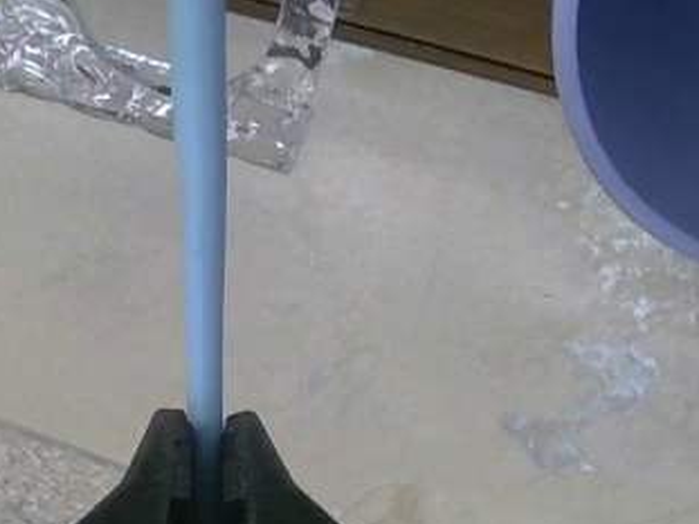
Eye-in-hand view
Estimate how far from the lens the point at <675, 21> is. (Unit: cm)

19.9 cm

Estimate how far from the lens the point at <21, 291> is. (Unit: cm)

31.2 cm

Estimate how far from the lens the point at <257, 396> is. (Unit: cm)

32.3 cm

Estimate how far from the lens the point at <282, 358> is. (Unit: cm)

31.3 cm

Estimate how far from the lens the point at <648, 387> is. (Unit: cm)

30.2 cm

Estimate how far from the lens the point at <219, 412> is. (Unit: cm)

13.3 cm

